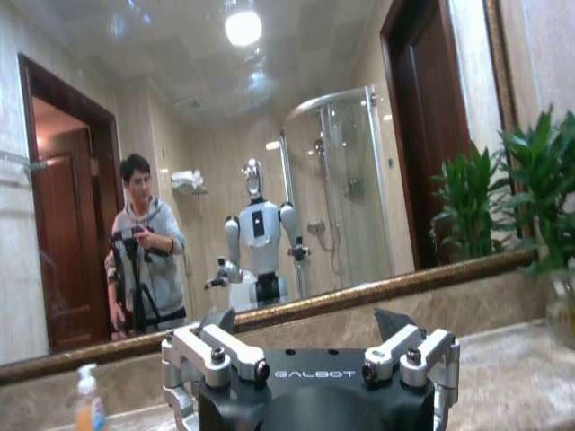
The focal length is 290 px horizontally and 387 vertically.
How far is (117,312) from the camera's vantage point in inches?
74.59

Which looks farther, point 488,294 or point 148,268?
point 148,268

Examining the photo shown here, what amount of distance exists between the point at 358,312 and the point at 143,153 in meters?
2.084

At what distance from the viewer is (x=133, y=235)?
192.5cm

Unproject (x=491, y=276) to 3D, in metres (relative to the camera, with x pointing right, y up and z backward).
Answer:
(0.635, -0.132, -0.908)

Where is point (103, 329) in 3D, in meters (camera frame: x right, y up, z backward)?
(-1.413, -0.627, -2.198)

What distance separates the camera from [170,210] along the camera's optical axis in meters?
2.107

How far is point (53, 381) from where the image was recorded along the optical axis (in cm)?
95.7

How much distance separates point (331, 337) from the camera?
3.016 feet

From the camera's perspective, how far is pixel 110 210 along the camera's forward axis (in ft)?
7.516

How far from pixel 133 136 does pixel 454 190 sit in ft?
7.912

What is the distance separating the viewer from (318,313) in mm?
927

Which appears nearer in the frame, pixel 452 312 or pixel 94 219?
pixel 452 312

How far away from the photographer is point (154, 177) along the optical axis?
2.450 metres

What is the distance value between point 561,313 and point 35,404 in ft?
5.112

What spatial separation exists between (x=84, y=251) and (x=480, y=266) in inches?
100.30

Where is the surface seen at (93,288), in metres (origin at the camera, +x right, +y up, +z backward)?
(-1.498, -0.395, -2.213)

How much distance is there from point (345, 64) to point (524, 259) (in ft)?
7.194

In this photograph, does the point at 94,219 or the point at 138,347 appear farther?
the point at 94,219

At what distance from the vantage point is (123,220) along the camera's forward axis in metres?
1.970

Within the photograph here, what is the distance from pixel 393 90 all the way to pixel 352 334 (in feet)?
5.065
